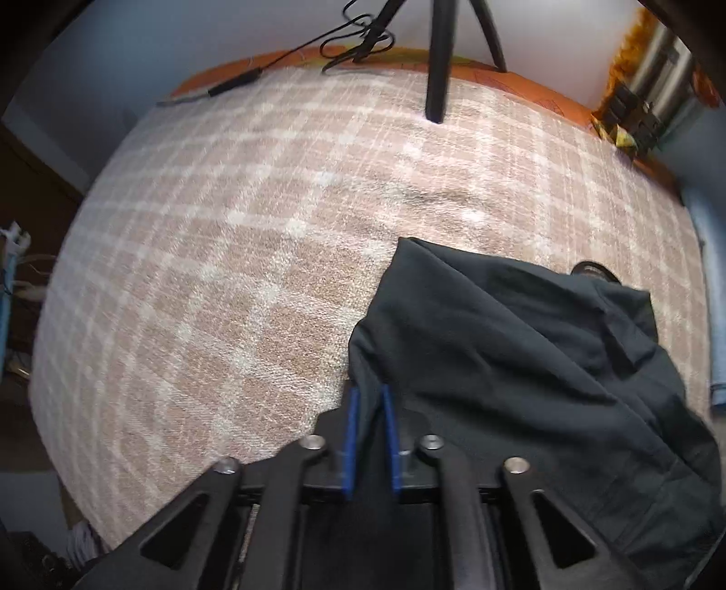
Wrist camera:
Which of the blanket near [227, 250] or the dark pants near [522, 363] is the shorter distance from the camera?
The dark pants
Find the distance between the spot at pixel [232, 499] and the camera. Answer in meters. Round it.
0.05 meters
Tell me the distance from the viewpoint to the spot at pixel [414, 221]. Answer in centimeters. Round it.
14 centimeters
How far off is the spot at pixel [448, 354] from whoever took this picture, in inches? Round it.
5 inches
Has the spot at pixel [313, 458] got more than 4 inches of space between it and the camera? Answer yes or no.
No
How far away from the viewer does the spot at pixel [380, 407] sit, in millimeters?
117 millimeters
